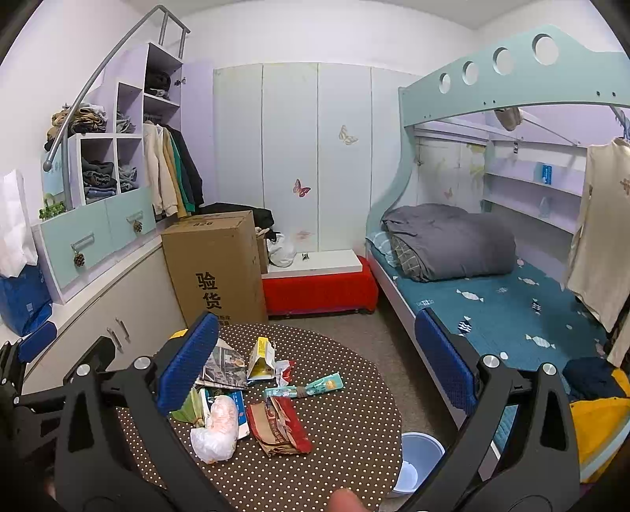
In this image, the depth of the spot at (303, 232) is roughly 1.9 metres.
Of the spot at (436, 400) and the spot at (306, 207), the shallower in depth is the spot at (436, 400).
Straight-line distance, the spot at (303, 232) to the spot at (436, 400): 1.5 metres.
